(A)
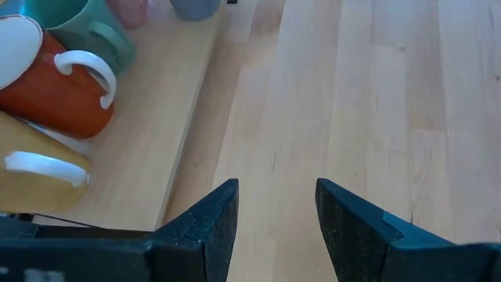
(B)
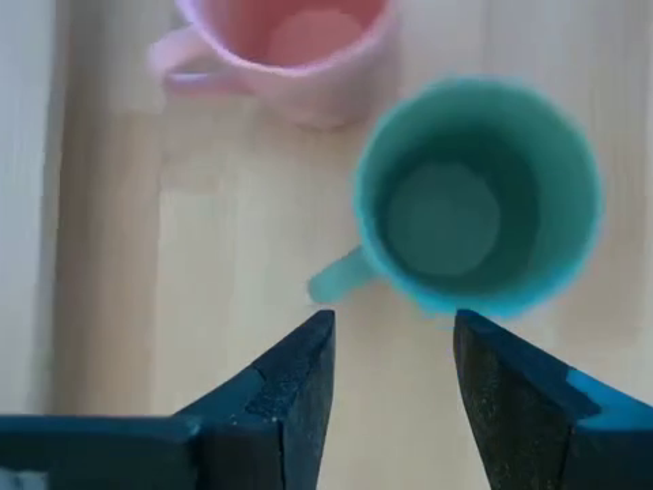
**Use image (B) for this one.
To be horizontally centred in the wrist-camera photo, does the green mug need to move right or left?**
Left.

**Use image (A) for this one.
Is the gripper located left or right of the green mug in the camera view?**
Right.

